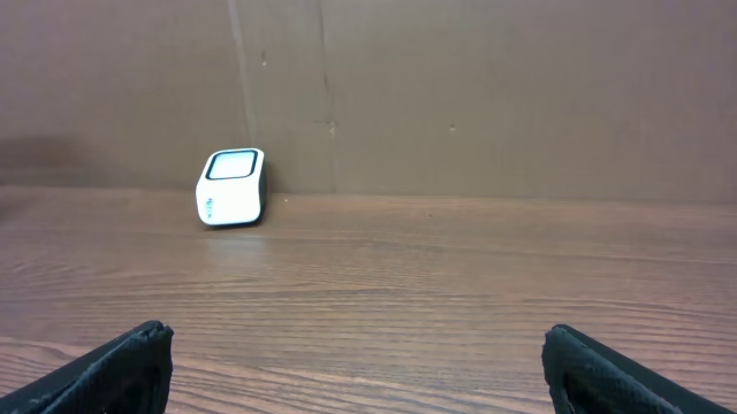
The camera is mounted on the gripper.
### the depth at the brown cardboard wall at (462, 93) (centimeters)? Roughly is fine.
56

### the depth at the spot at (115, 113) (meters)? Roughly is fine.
0.68

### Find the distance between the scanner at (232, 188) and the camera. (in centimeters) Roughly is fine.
53

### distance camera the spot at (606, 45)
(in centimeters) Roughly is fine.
50

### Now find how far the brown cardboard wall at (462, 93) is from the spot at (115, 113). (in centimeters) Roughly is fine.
61

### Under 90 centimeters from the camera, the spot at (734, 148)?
Yes

